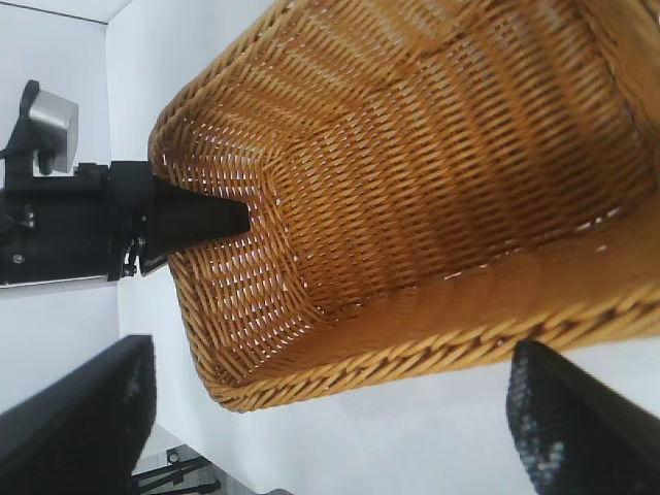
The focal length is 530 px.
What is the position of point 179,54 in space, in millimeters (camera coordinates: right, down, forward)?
(-168, -200, 585)

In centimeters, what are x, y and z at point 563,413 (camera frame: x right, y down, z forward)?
(4.2, 3.2, 9.7)

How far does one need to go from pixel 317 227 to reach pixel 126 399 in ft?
0.984

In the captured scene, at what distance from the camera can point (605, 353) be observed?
26.4 centimetres

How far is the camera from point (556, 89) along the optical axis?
27.3 centimetres

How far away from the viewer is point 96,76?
0.755 m

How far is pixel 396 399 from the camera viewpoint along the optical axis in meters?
0.368

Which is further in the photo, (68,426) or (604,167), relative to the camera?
(604,167)

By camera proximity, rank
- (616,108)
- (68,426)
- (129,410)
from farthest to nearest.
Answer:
1. (616,108)
2. (129,410)
3. (68,426)

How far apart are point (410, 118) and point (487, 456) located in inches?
8.33

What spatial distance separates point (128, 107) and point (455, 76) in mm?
510

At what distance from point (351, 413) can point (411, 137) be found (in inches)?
8.35

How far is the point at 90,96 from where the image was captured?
752 mm

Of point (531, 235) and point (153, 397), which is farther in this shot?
point (531, 235)

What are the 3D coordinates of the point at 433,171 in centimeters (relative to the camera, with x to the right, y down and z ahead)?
(6.2, -4.0, 32.6)

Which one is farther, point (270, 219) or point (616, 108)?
point (270, 219)

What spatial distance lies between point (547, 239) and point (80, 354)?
0.744m

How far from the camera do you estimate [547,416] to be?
0.339ft

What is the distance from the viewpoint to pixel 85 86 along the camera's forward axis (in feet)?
2.450

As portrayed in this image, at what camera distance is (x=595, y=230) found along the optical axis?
25.9 centimetres

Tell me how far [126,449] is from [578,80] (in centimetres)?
25.8

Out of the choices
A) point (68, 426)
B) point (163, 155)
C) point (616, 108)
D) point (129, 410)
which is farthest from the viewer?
point (163, 155)

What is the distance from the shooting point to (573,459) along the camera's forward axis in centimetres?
9.4
